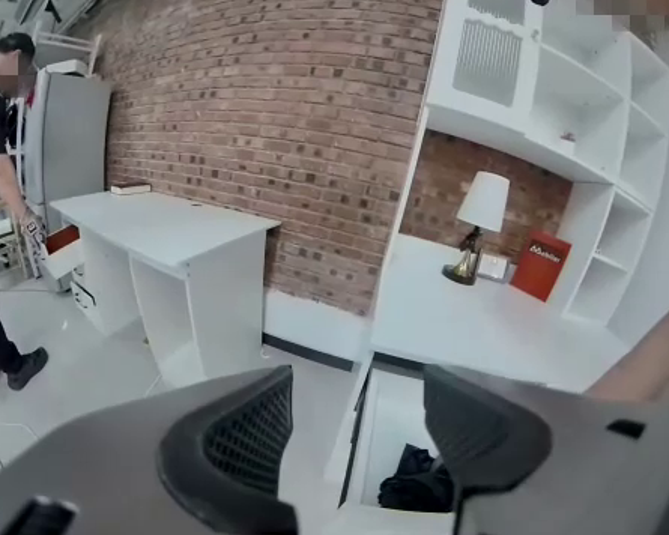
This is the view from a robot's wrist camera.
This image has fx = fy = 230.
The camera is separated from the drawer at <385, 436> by 41.1 centimeters.
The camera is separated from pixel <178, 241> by 68.4 centimeters.
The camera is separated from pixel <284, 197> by 103.9 centimeters.
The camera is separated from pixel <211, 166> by 108.2 centimeters.
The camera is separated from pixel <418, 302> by 56.0 centimeters.
